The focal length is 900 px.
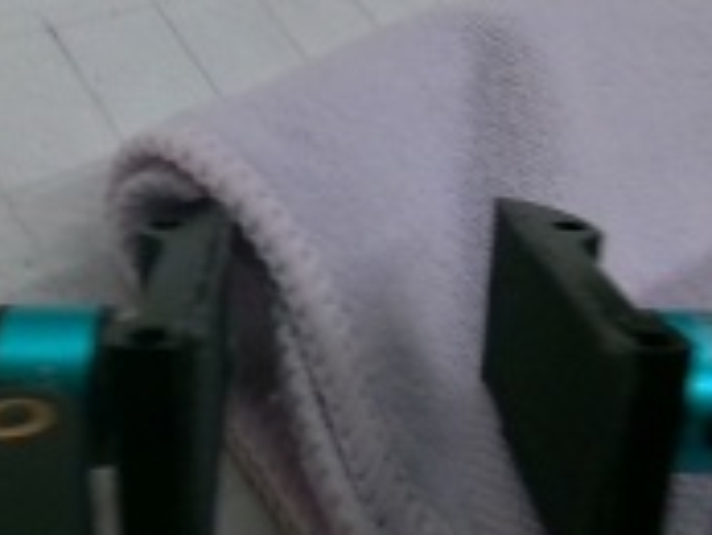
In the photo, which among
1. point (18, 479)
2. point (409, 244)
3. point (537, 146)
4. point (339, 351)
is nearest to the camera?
point (18, 479)

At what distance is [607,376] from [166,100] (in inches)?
3.23

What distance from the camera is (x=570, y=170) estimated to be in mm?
167

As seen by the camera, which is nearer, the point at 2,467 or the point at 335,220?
the point at 2,467

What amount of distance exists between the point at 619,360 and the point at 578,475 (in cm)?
1.3

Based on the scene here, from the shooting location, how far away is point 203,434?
75 mm

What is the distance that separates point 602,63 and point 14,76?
0.120 meters

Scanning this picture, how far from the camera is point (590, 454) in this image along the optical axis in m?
0.080

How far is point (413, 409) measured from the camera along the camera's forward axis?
0.335 ft

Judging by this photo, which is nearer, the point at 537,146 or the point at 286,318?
the point at 286,318

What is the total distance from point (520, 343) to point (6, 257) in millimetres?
63

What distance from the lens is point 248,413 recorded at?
9.5 cm

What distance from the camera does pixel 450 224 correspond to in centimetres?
13.2

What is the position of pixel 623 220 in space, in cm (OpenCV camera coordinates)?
(4.8, -0.9, 16.8)

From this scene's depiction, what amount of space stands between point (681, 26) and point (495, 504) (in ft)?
0.489

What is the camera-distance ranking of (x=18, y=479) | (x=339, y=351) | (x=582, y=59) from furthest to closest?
(x=582, y=59) > (x=339, y=351) > (x=18, y=479)

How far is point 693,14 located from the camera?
0.700ft

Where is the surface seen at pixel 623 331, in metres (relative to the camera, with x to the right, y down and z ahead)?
(0.022, 0.005, 0.078)

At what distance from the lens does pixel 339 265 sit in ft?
0.357

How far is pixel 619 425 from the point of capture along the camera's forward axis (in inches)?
2.99

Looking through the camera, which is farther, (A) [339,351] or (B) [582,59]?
(B) [582,59]

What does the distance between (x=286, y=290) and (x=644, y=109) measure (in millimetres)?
118

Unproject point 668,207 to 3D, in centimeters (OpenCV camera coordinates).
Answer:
(5.9, -1.2, 17.6)
